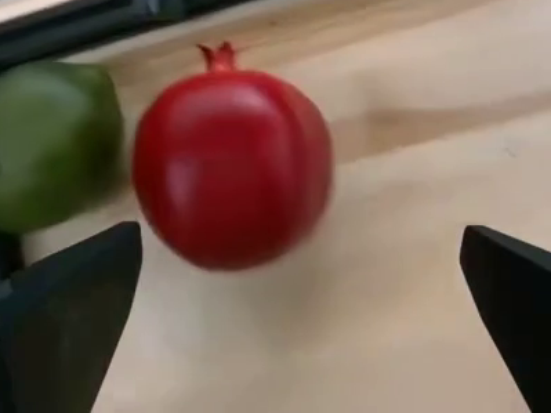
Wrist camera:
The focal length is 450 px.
The gripper-frame move from the fingertips to the green fruit at (x=40, y=142) is 10.8 cm to the left, 0.1 cm up and 8.5 cm forward.
Seen from the camera, the red pomegranate-like fruit at (x=231, y=170) lies at a depth of 16.1 cm.
To bring the tool in line with the red pomegranate-like fruit at (x=231, y=170), nudge it left.
